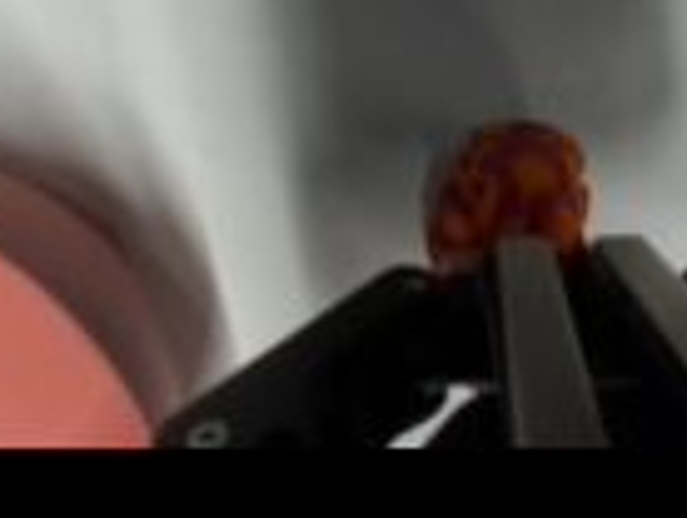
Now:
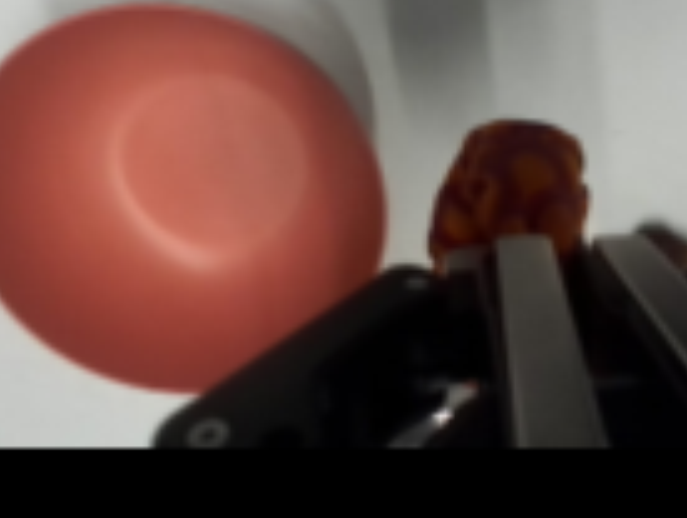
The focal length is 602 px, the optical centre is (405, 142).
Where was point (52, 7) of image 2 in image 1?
out of view
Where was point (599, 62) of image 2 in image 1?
hidden
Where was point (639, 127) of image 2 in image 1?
hidden
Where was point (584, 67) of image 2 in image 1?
hidden
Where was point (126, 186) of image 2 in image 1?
out of view
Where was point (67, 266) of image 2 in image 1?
out of view
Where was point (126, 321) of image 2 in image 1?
out of view
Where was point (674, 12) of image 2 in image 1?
out of view
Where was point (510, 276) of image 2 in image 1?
on the gripper
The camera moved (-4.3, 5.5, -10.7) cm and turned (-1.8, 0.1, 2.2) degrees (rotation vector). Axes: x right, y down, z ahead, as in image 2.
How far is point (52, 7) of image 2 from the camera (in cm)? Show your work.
Same point in image 1: out of view, so can't triangulate
Depth ≈ 27.7 cm
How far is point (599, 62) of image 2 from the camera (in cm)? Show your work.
Same point in image 1: hidden, so can't triangulate
Depth ≈ 29.2 cm
